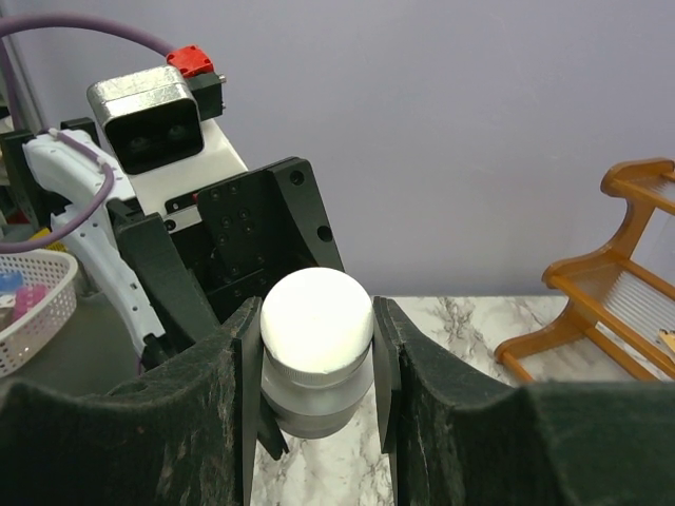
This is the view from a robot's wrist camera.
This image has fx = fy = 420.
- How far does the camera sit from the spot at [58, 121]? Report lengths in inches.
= 24.0
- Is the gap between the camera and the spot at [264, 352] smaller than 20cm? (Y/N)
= Y
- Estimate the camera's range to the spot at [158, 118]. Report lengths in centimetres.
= 18.1
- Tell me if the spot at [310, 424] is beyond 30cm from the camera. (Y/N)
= N
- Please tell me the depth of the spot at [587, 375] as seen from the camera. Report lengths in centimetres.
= 60.9
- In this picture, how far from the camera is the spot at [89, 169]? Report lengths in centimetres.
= 39.6
